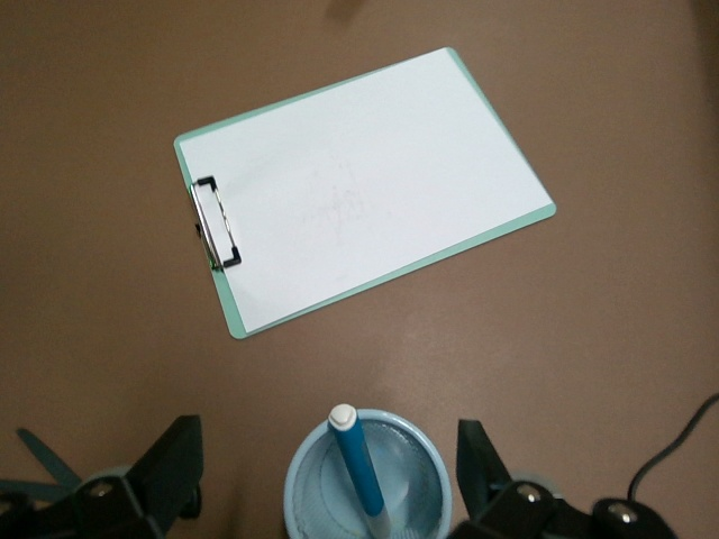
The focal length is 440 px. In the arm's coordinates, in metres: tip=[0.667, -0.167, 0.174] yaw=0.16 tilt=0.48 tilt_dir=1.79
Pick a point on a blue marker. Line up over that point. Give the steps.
Blue marker: pixel (345, 426)
Spot straight below the gripper: (345, 430)
Error right in the picture ≈ 0.000 m
Error up in the picture ≈ 0.002 m
Picture right, in the arm's axes = (cos(yaw), sin(yaw)) = (cos(0.16), sin(0.16)) = (0.987, 0.159)
Picture up, in the arm's axes = (-sin(yaw), cos(yaw)) = (-0.159, 0.987)
Move = error right × picture right + error up × picture up = 0.000 × (0.987, 0.159) + 0.002 × (-0.159, 0.987) = (0.000, 0.002) m
Goal = tip + move = (0.667, -0.167) + (0.000, 0.002) = (0.667, -0.165) m
Distance to move = √(0.000² + 0.002²) = 0.002 m
Lined up already (within 0.02 m)? 0.002 < 0.02, so yes
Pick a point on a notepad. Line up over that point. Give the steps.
Notepad: pixel (355, 182)
Spot straight below the gripper: (345, 430)
Error right in the picture ≈ 0.003 m
Error up in the picture ≈ 0.220 m
Picture right, in the arm's axes = (cos(yaw), sin(yaw)) = (cos(0.16), sin(0.16)) = (0.987, 0.159)
Picture up, in the arm's axes = (-sin(yaw), cos(yaw)) = (-0.159, 0.987)
Move = error right × picture right + error up × picture up = 0.003 × (0.987, 0.159) + 0.220 × (-0.159, 0.987) = (-0.032, 0.218) m
Goal = tip + move = (0.667, -0.167) + (-0.032, 0.218) = (0.635, 0.051) m
Distance to move = √((-0.032)² + 0.218²) = 0.220 m
Lined up already (within 0.02 m)? 0.220 ≥ 0.02, so no
